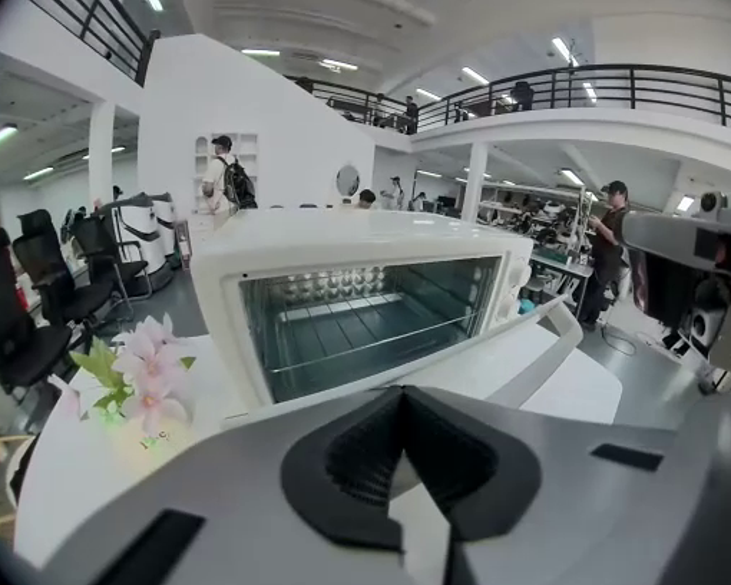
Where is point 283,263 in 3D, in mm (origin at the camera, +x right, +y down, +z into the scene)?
(-57, -20, 147)

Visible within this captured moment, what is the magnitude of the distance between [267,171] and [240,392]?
3.690 meters

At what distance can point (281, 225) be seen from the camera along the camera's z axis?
209mm

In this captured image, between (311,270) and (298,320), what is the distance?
257 mm

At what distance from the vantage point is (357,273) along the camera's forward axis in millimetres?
457

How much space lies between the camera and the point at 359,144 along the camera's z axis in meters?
3.412

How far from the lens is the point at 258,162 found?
2862 mm

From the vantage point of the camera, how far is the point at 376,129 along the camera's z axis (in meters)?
4.307

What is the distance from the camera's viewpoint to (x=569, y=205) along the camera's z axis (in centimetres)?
238.3

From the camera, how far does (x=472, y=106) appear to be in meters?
3.409

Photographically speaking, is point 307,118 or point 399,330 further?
point 307,118

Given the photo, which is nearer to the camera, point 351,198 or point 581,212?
point 581,212

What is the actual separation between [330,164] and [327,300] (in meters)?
3.702

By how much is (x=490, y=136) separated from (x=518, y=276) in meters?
4.344

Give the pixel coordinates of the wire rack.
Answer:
(354, 329)

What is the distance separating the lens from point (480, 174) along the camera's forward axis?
345.4 cm

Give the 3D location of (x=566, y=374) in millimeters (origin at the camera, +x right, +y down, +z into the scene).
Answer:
(447, 196, 348)

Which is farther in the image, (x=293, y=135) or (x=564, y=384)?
(x=293, y=135)
